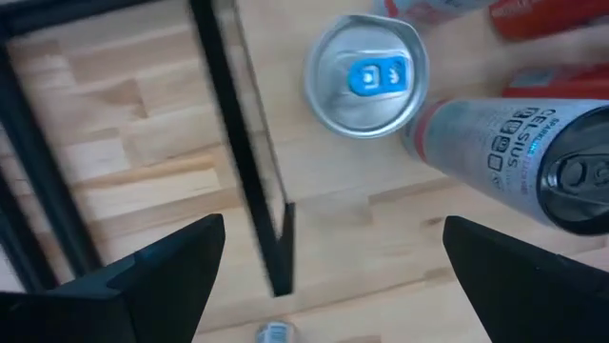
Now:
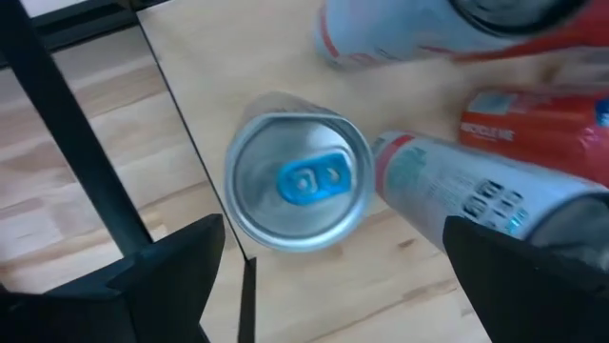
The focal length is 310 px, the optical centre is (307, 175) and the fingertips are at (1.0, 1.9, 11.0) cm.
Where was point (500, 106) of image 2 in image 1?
[543, 79]
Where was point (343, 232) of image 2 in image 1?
[396, 126]
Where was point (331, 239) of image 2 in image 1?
[386, 132]
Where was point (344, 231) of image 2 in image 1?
[398, 125]
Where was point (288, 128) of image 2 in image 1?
[364, 30]
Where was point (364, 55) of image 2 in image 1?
[424, 5]
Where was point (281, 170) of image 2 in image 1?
[353, 64]
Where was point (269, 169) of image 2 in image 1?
[344, 63]
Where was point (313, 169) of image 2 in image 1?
[378, 67]
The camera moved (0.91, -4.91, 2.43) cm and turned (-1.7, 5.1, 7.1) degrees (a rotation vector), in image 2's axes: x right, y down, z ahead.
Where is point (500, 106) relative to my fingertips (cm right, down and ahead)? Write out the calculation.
Same point in image 1: (543, 79)
Lens distortion: small
Without the rotation = (543, 79) rotated by (1.7, -5.1, -7.1) degrees = (491, 49)
Disparity in y = 49 − 106 = -57 px
Pixels from centre = 49 − 175 = -126 px
Depth = (focal length × move down − pixels from centre × move ahead) / disparity = (310 × (-4.91) − (-126) × 2.43) / (-57) = (-1522.1 − (-306.18)) / (-57) = -1215.92 / (-57) = 21.3 cm
Right of the camera ≈ 13.5 cm
Down from the camera ≈ -4.8 cm
Offset = (right, down, depth) − fingertips = (13.5, -4.8, 21.3) − (1.0, 1.9, 11.0) = (12.5, -6.7, 10.3) cm
If I closed now, would that point be between the fingertips? no
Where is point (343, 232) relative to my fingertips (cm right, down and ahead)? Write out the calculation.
Same point in image 1: (396, 126)
Lens distortion: small
Without the rotation = (396, 126) rotated by (1.7, -5.1, -7.1) degrees = (360, 109)
Disparity in y = 109 − 232 = -123 px
Pixels from centre = 109 − 175 = -66 px
Depth = (focal length × move down − pixels from centre × move ahead) / disparity = (310 × (-4.91) − (-66) × 2.43) / (-123) = (-1522.1 − (-160.38)) / (-123) = -1361.72 / (-123) = 11.1 cm
Right of the camera = (x − centre x) × depth / focal length = (343 − 307) × 11.1 / 310 = 1.3 cm
Down from the camera = (y − centre y) × depth / focal length = (232 − 175) × 11.1 / 310 = 2.0 cm
Offset = (right, down, depth) − fingertips = (1.3, 2.0, 11.1) − (1.0, 1.9, 11.0) = (0.3, 0.1, 0.1) cm
If I closed now, would that point be between the fingertips? yes
